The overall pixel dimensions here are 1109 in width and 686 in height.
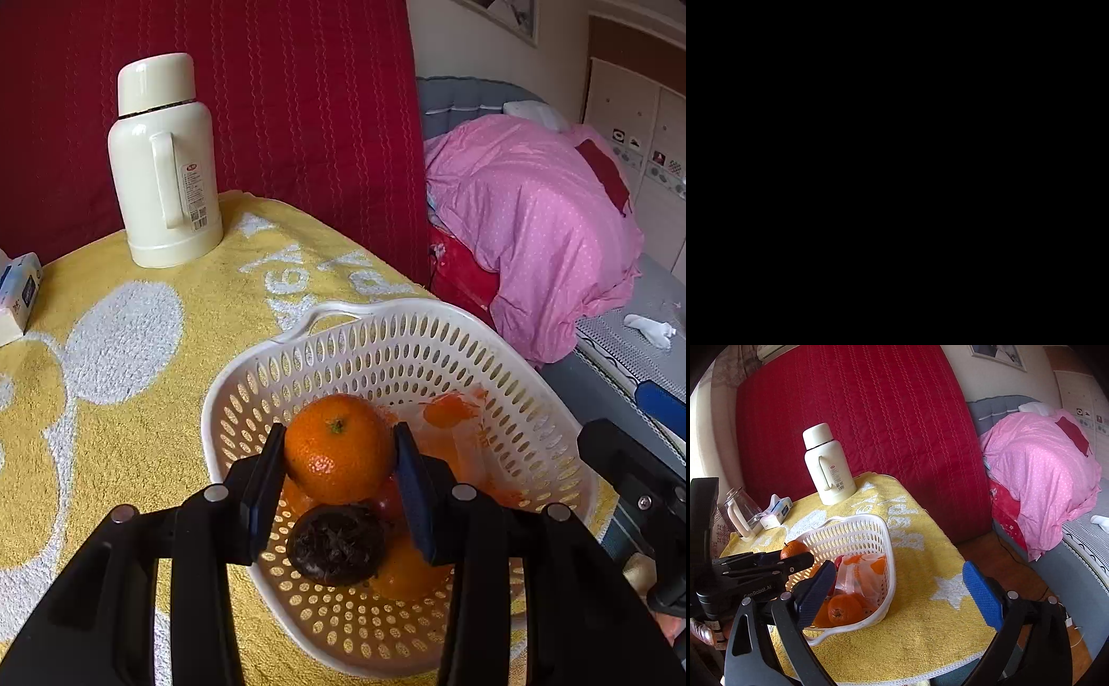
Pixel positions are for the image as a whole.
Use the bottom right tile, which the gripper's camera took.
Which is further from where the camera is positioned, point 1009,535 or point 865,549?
point 1009,535

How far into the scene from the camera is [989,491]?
1062 mm

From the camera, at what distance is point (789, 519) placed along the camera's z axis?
0.456 metres

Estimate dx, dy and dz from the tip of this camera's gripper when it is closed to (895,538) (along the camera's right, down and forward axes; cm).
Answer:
(-0.6, 0.2, 15.3)

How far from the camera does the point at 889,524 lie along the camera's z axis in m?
0.317

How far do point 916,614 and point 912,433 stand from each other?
95.9cm

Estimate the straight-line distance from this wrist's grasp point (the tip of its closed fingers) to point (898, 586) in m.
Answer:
0.092

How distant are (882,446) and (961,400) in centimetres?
66.5

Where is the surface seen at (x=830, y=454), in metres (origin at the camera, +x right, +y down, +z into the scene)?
(-0.185, -0.175, 0.397)

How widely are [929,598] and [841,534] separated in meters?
0.158

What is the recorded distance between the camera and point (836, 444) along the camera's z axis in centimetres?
41.0

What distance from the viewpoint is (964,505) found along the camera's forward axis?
1.053 metres

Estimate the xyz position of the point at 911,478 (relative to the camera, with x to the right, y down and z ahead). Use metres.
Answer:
(0.083, -0.236, 0.964)

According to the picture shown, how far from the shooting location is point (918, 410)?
2.784 ft

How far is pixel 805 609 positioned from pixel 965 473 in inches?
43.51

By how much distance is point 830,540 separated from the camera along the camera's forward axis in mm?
238

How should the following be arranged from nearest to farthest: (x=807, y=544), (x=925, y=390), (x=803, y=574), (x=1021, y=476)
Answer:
1. (x=803, y=574)
2. (x=807, y=544)
3. (x=1021, y=476)
4. (x=925, y=390)

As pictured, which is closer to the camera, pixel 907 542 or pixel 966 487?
pixel 907 542

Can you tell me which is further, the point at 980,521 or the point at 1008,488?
the point at 980,521

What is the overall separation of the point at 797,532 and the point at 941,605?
0.377m

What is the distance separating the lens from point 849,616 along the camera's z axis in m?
0.129

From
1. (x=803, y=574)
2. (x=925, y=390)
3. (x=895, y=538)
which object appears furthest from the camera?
(x=925, y=390)

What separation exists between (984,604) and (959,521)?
108.6 cm

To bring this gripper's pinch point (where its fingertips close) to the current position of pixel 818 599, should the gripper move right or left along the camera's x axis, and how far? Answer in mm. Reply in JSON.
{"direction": "left", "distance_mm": 48}

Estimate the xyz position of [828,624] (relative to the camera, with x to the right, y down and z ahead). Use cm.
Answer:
(-7.9, 12.3, 14.1)

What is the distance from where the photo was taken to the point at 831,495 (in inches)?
17.68

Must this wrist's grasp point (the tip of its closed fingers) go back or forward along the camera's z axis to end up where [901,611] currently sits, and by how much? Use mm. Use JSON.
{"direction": "forward", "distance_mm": 40}
